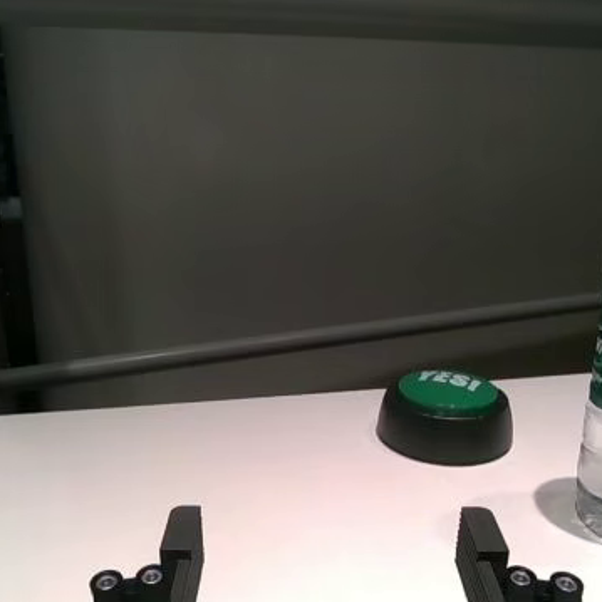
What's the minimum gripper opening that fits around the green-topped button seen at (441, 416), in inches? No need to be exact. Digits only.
3
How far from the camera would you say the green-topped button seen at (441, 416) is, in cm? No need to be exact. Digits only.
39
